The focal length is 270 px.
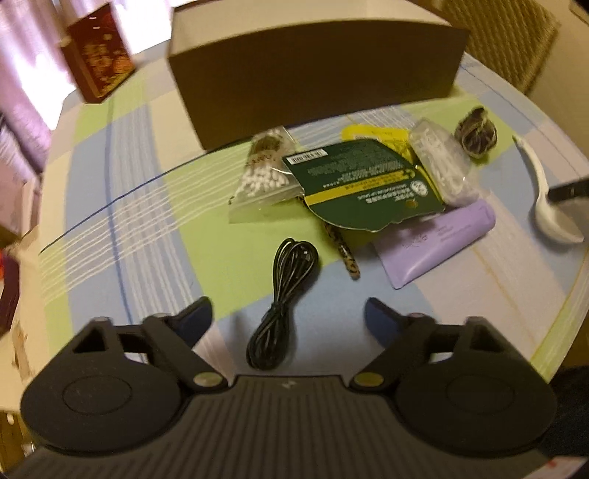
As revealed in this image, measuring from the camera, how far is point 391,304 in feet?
0.613

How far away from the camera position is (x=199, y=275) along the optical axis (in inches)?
8.27

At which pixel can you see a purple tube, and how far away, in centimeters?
(438, 243), 19.3 centimeters

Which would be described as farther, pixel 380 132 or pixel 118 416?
pixel 380 132

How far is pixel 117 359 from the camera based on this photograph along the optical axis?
6.0 centimetres

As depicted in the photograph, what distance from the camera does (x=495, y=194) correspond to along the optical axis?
224 mm

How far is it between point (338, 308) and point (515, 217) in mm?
209

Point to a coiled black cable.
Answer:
[284,298]

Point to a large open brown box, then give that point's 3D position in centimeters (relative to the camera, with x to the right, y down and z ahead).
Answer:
[316, 69], at (2.7, -16.6, 24.0)

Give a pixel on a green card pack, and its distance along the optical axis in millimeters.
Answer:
(361, 181), 182 millimeters

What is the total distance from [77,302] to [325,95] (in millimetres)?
337

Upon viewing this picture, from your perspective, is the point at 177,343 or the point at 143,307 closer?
the point at 177,343

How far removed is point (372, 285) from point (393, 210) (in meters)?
0.059

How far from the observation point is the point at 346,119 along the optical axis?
28.7 cm

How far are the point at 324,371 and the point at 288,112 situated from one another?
0.823ft

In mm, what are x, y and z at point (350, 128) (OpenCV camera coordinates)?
(63, -108, 260)

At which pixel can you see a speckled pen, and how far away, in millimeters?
[342,247], 206 millimeters

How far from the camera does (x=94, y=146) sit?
1.011ft

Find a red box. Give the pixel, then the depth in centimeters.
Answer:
(99, 55), 30.6 centimeters

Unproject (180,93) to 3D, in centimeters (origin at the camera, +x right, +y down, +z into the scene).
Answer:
(-9.9, -12.8, 21.2)

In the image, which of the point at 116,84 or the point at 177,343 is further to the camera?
the point at 116,84

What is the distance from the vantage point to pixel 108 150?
299 mm

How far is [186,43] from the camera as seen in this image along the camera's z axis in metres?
0.350
